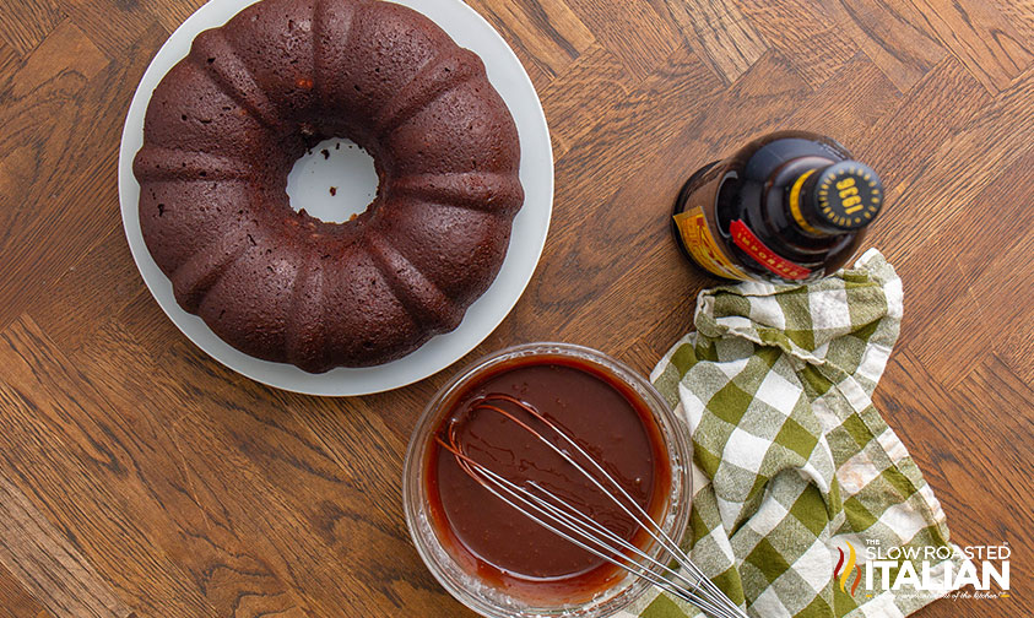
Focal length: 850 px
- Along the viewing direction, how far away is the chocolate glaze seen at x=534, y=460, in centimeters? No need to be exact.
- Its depth is about 48 centimeters.
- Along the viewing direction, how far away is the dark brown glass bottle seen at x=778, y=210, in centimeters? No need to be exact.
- Its depth is about 41 centimeters.
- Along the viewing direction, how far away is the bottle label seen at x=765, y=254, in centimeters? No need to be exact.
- Its depth is about 43 centimeters.
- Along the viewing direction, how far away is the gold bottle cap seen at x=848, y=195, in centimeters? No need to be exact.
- Its depth is about 37 centimeters.
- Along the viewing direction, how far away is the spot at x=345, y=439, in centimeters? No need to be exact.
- Its depth is about 52 centimeters.
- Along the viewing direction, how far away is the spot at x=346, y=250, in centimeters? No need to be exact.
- Its depth is about 47 centimeters.
